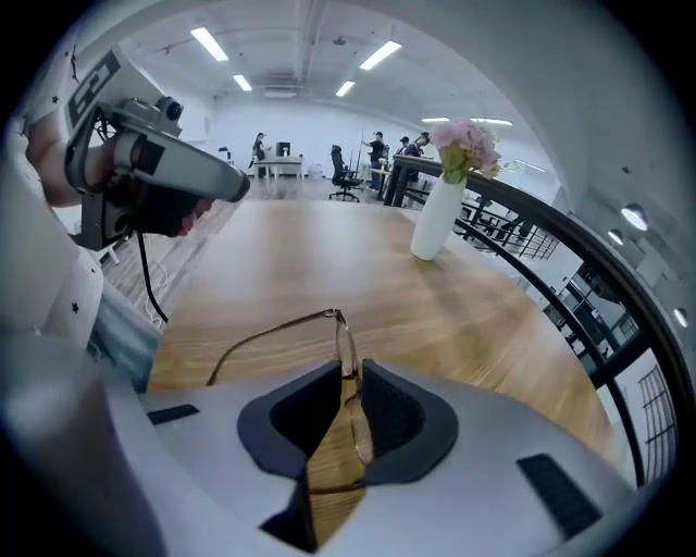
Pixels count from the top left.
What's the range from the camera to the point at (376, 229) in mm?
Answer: 466
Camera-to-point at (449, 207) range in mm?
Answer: 282
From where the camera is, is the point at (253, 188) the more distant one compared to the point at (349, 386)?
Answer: yes
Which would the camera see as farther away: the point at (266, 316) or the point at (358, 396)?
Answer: point at (266, 316)
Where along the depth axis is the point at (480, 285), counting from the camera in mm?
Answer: 330
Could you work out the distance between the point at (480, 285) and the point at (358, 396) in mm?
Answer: 371
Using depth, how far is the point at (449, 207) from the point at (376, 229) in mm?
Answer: 219
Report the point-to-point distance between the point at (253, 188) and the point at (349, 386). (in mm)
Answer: 4878
